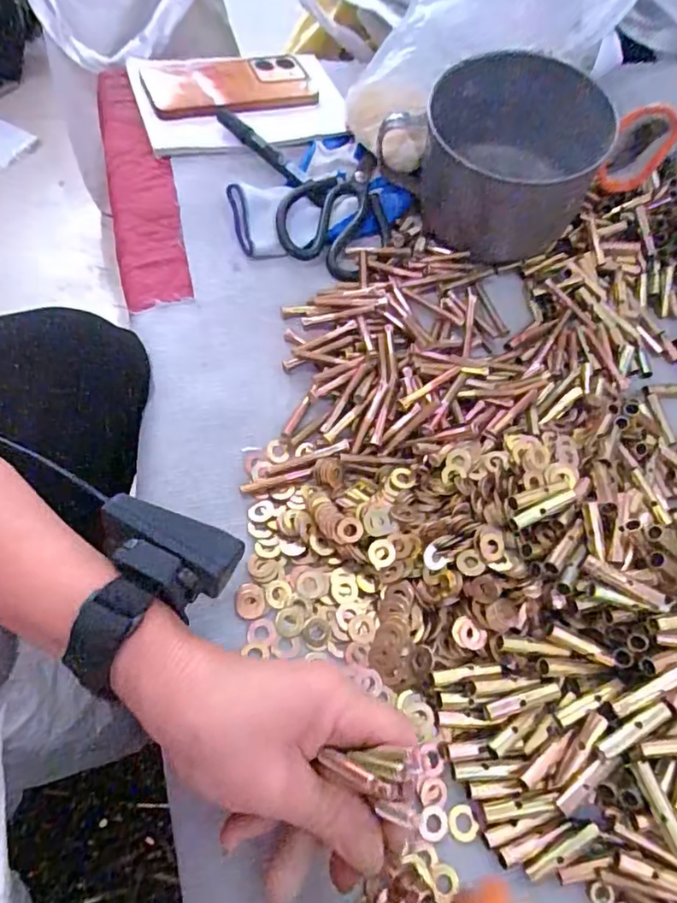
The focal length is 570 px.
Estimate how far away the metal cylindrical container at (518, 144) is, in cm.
46.5
